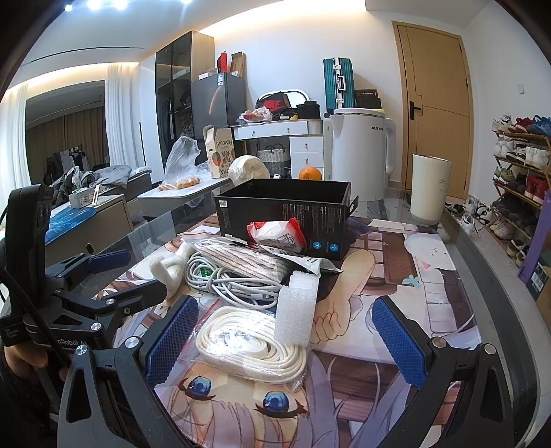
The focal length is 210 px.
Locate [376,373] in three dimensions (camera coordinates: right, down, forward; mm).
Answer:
(67, 99, 122)

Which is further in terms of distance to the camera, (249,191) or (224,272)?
(249,191)

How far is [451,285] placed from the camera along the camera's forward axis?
191 mm

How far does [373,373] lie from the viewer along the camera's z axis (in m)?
0.123

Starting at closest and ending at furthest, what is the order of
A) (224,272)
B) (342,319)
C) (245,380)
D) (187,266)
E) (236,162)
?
(245,380) < (342,319) < (224,272) < (187,266) < (236,162)

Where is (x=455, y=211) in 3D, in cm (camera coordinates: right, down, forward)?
(142.4, -23.4, 134.7)

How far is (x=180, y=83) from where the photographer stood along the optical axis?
202.1cm

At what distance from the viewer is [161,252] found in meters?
0.294

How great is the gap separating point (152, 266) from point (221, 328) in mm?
91

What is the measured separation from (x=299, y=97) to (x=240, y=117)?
0.720 metres

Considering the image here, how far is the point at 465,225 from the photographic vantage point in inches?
42.12

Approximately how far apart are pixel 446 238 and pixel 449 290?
153mm

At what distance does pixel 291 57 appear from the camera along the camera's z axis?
1.820 m

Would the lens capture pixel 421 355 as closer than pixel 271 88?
Yes

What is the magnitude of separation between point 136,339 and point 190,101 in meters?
3.007

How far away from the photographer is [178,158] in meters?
1.120

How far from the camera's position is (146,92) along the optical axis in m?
2.112

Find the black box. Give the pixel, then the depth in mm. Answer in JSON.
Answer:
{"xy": [282, 210], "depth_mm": 252}
